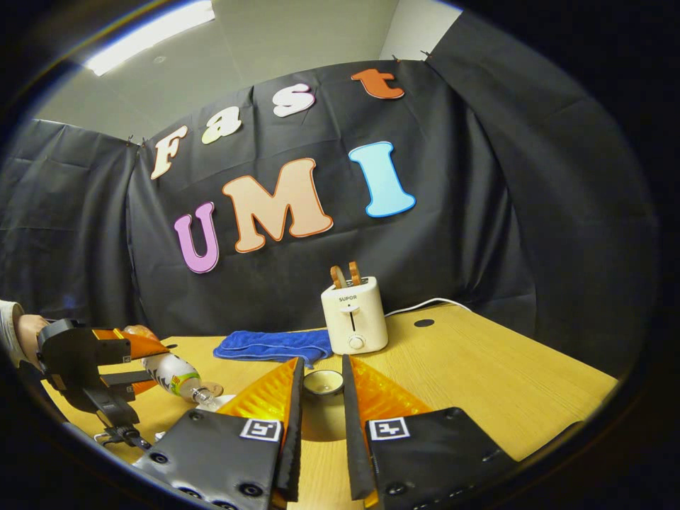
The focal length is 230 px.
Assuming identical actual sizes, which would cover fewer pixels: the toaster or the teacup lid?
Answer:
The toaster.
Sorting objects by depth in ascending order, with depth measured from the camera, which comes first, the toaster or the teacup lid?
Answer:
The teacup lid.
